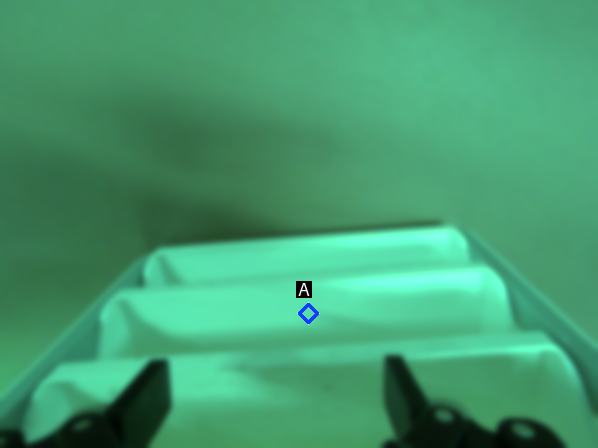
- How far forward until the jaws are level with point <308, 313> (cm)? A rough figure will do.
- 8 centimeters.
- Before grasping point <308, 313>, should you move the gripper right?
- Yes.
